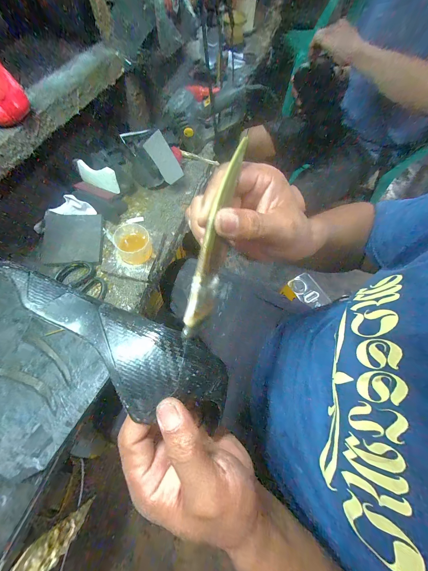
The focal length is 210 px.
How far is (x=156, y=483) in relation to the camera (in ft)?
0.473

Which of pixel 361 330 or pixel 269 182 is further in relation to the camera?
pixel 361 330

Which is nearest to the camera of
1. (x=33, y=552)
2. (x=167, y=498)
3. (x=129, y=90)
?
(x=167, y=498)

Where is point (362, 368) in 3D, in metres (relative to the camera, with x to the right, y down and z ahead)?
(0.147, 0.082, 0.219)

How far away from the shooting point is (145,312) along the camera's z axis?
429 millimetres

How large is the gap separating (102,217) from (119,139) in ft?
0.868

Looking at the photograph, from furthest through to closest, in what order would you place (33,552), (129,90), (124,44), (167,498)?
(129,90), (124,44), (33,552), (167,498)

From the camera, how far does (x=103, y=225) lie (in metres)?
0.467

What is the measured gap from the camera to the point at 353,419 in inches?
8.03

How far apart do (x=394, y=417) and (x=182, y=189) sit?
55.2 centimetres

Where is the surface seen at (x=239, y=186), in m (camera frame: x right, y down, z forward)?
(0.019, -0.079, 0.164)

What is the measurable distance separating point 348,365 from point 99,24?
2.589ft

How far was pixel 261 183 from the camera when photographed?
16.5cm

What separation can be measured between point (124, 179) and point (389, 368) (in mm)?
601

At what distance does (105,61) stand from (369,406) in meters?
0.797

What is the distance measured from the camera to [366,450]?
0.184 meters

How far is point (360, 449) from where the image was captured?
7.40 inches

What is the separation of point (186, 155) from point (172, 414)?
0.609 meters

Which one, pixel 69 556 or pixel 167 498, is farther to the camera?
pixel 69 556

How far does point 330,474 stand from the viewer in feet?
0.702

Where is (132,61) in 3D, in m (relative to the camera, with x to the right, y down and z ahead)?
(-0.196, -0.538, 0.480)

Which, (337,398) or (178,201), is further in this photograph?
(178,201)

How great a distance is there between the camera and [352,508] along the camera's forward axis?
184 millimetres
